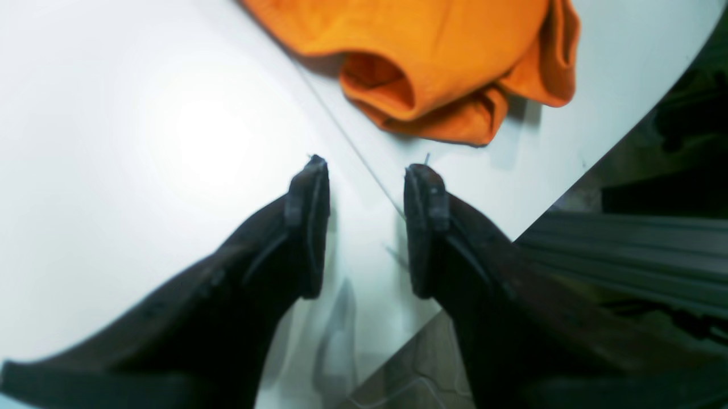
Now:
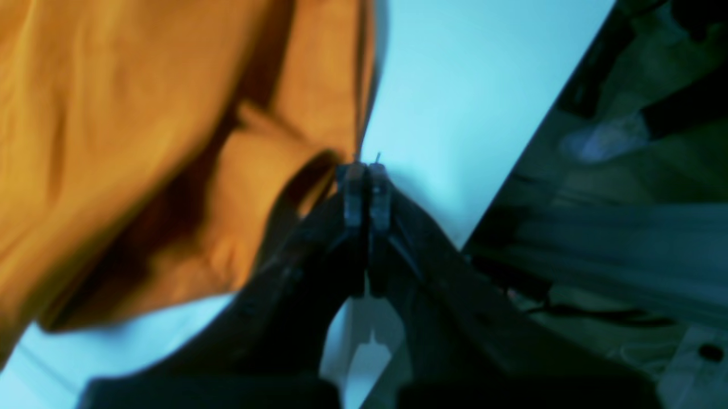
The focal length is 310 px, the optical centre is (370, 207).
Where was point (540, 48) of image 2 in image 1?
[642, 82]
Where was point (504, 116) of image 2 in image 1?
[618, 110]
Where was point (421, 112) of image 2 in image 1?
[582, 88]
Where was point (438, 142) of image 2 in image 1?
[585, 109]
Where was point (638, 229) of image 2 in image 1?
[633, 226]
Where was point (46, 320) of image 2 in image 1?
[369, 112]
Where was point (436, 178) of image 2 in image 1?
[578, 127]
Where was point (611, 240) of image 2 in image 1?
[611, 231]
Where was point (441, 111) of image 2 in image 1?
[591, 92]
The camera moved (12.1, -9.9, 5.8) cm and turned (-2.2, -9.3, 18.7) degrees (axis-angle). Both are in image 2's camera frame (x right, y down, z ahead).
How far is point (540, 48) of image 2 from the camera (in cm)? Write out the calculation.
Same point in image 1: (642, 82)
Lens distortion: small
Corrected for the turn = (642, 82) rotated by (2.2, 9.3, -18.7) degrees = (682, -61)
Shift in x = 682 - 540 = 142 px
Pixels from centre = 682 - 370 = 312 px
Depth = (focal length * move right - pixels from centre * move ahead) / shift = (310 * 12.1 - 312 * 5.8) / 142 = (3751 - 1809.6) / 142 = 1941.4 / 142 = 13.7 cm
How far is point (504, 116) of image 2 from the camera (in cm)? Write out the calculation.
Same point in image 1: (618, 110)
Lens distortion: small
Corrected for the turn = (618, 110) rotated by (2.2, 9.3, -18.7) degrees = (661, -16)
Shift in x = 661 - 504 = 157 px
Pixels from centre = 661 - 370 = 291 px
Depth = (focal length * move right - pixels from centre * move ahead) / shift = (310 * 12.1 - 291 * 5.8) / 157 = (3751 - 1687.8) / 157 = 2063.2 / 157 = 13.1 cm
